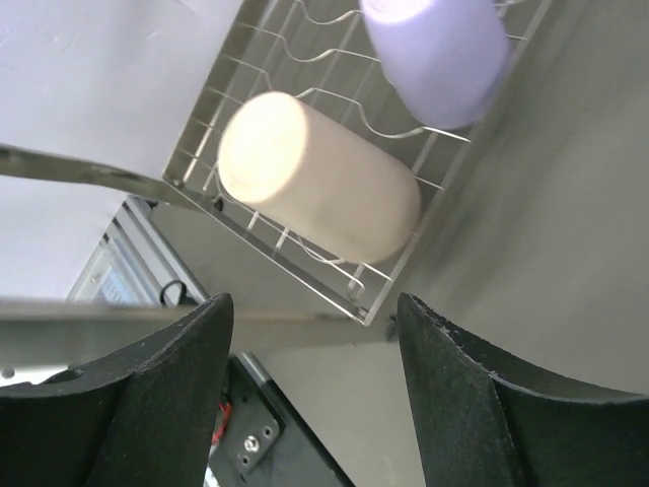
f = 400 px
[request] What's the depth to the point at (638, 259)?
[reply] Roughly 0.257 m
[request] Determine whether the point at (594, 84) or the point at (303, 222) is closer to the camera.
[reply] The point at (303, 222)
[request] Which of these is closer to the viewer: the point at (423, 345) or the point at (602, 185)?
[reply] The point at (423, 345)
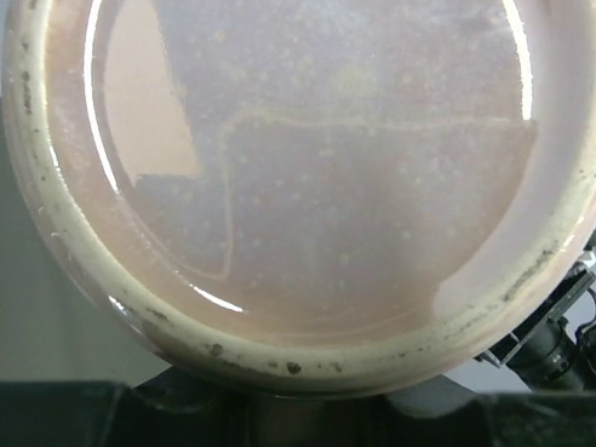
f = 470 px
[request] What's the depth to the point at (79, 93)?
[reply] Roughly 0.080 m
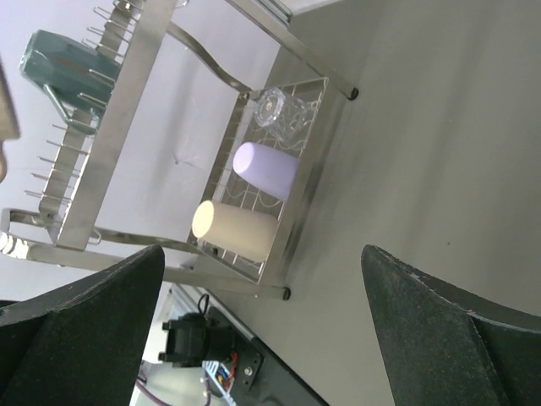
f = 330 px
[request] What's the depth to the point at (39, 112)?
[reply] Roughly 0.641 m
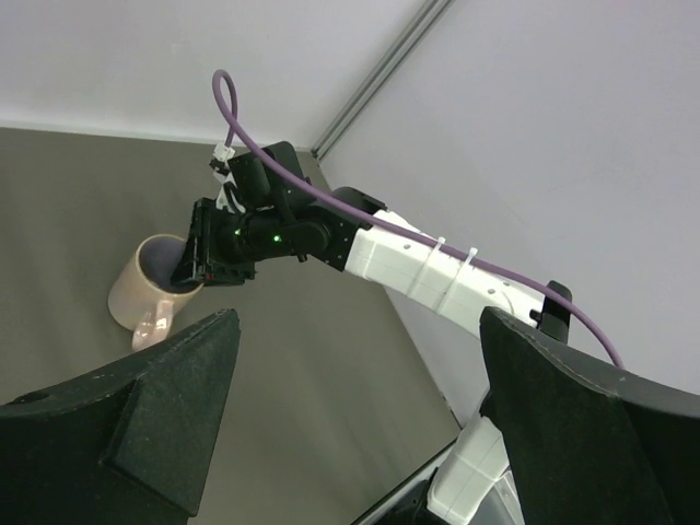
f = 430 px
[request] What's the depth to the point at (26, 71)?
[reply] Roughly 0.584 m
